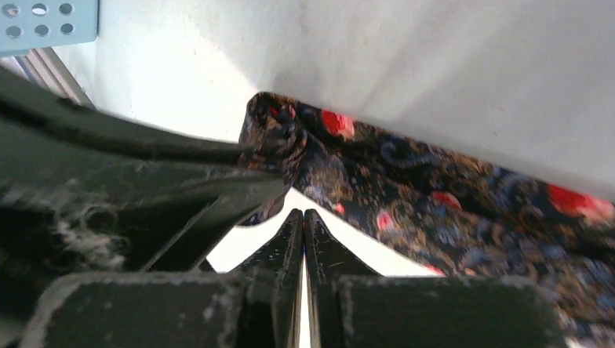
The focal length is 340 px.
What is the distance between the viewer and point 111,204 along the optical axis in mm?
78

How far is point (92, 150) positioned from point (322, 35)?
0.325 ft

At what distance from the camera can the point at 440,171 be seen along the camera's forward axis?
0.418 ft

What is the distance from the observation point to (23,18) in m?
0.211

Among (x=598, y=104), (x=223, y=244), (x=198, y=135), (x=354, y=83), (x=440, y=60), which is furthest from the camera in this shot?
(x=223, y=244)

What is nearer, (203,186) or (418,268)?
(203,186)

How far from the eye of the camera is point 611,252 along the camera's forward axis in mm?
103

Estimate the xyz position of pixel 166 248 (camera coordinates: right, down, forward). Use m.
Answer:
(-0.048, 0.025, 0.113)

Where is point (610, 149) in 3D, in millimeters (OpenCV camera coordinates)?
(88, -7, 98)

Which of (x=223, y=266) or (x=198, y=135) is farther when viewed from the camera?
(x=223, y=266)

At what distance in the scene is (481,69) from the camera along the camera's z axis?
4.37 inches

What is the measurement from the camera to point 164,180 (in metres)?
0.096

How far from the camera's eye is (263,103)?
166 millimetres

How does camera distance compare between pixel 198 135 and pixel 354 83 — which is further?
pixel 198 135

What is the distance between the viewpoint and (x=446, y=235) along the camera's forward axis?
12.6cm

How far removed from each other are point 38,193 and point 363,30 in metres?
0.116

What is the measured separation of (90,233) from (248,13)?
12.3cm

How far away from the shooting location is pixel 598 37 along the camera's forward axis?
0.300 ft

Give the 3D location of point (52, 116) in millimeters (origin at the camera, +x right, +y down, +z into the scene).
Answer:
(-63, -14, 82)

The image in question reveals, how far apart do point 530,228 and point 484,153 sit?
0.097 ft

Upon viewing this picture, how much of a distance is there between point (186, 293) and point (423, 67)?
0.378ft

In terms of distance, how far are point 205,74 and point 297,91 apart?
70 millimetres

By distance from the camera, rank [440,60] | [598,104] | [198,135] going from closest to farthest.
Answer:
1. [598,104]
2. [440,60]
3. [198,135]
